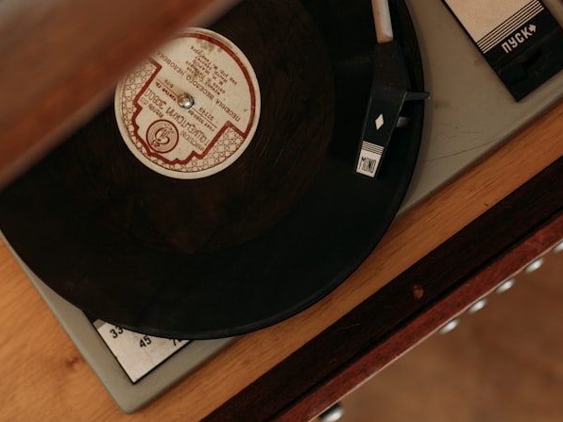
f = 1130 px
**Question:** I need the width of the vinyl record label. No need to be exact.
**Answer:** Approximately 97 mm.

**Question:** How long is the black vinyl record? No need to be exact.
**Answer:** Approximately 277 mm.

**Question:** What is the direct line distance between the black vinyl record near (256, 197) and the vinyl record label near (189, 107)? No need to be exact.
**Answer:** Approximately 76 mm.

